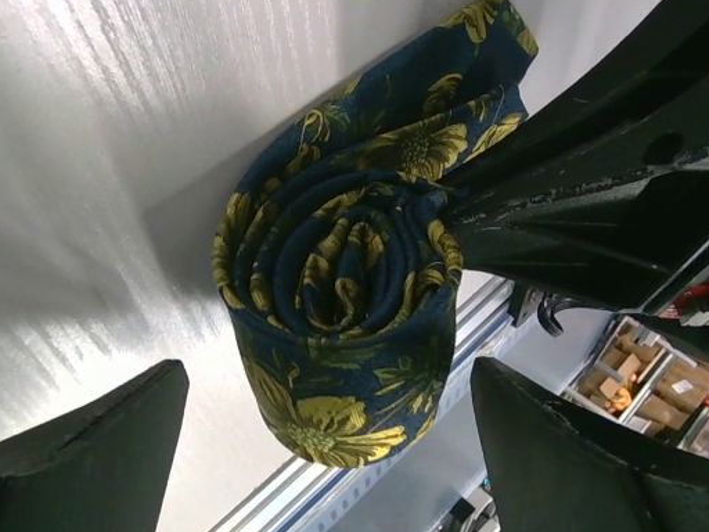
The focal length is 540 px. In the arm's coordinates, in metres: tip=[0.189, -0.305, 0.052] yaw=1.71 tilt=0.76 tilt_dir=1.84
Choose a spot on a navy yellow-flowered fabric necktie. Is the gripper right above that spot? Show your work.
Navy yellow-flowered fabric necktie: at (335, 261)
Spot straight below the gripper: (326, 367)
Error right in the image ~ 0.009 m
Error up in the image ~ 0.029 m
Image right, in the arm's axes = (cos(yaw), sin(yaw)) = (cos(1.71), sin(1.71)) = (-0.139, 0.990)
Image up, in the arm's axes = (-sin(yaw), cos(yaw)) = (-0.990, -0.139)
Move = error right * image right + error up * image up = 0.009 * (-0.139, 0.990) + 0.029 * (-0.990, -0.139) = (-0.030, 0.005) m
Target = tip + move = (0.189, -0.305) + (-0.030, 0.005) = (0.159, -0.300) m
Distance to move = sqrt((-0.030)**2 + 0.005**2) = 0.030 m
Lined up (within 0.02 m)? 0.030 >= 0.02, so no
